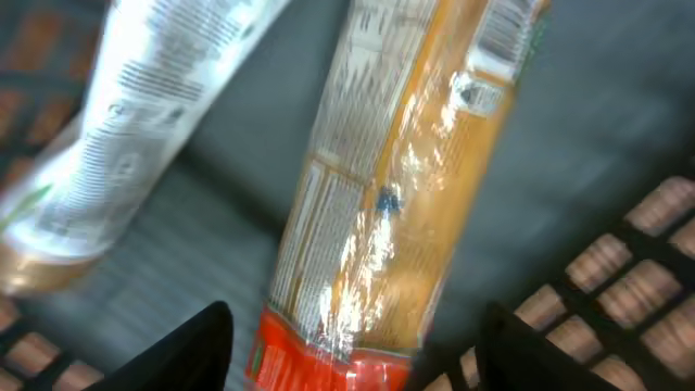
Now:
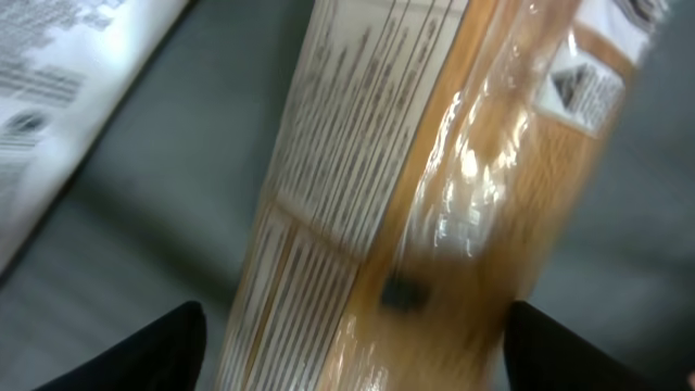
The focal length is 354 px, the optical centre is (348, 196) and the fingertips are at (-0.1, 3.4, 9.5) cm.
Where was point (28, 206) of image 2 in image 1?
[160, 167]
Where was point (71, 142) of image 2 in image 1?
[191, 124]
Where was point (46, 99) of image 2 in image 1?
[185, 100]
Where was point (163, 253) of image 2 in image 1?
[236, 201]
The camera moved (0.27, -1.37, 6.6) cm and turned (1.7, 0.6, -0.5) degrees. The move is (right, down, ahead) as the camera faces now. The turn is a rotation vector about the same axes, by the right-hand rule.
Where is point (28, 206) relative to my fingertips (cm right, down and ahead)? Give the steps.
Same point in image 1: (160, 167)
Lens distortion: small
With the camera's turn undone = (160, 167) rotated by (-1.7, -0.6, 0.5) degrees = (156, 176)
Disparity in x = 156 - 28 = 128 px
Pixels from centre = 156 - 348 = -192 px
Depth = (focal length * move right - pixels from centre * move ahead) / disparity = (354 * 0.27 - (-192) * 6.6) / 128 = (95.58 - (-1267.2)) / 128 = 1362.78 / 128 = 10.6 cm
Right of the camera = (x - centre x) * depth / focal length = (28 - 348) * 10.6 / 354 = -9.6 cm
Down from the camera = (y - centre y) * depth / focal length = (206 - 196) * 10.6 / 354 = 0.3 cm
Offset = (right, down, depth) - fingertips = (-9.6, 0.3, 10.6) - (-0.1, 3.4, 9.5) = (-9.5, -3.1, 1.1) cm
Between the fingers? no
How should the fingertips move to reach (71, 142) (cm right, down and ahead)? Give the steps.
Same point in image 1: (191, 124)
Lens distortion: small
With the camera's turn undone = (191, 124) rotated by (-1.7, -0.6, 0.5) degrees = (188, 133)
Disparity in x = 188 - 71 = 117 px
Pixels from centre = 188 - 348 = -160 px
Depth = (focal length * move right - pixels from centre * move ahead) / disparity = (354 * 0.27 - (-160) * 6.6) / 117 = (95.58 - (-1056)) / 117 = 1151.58 / 117 = 9.8 cm
Right of the camera = (x - centre x) * depth / focal length = (71 - 348) * 9.8 / 354 = -7.7 cm
Down from the camera = (y - centre y) * depth / focal length = (142 - 196) * 9.8 / 354 = -1.5 cm
Offset = (right, down, depth) - fingertips = (-7.7, -1.5, 9.8) - (-0.1, 3.4, 9.5) = (-7.6, -4.9, 0.3) cm
Between the fingers? no
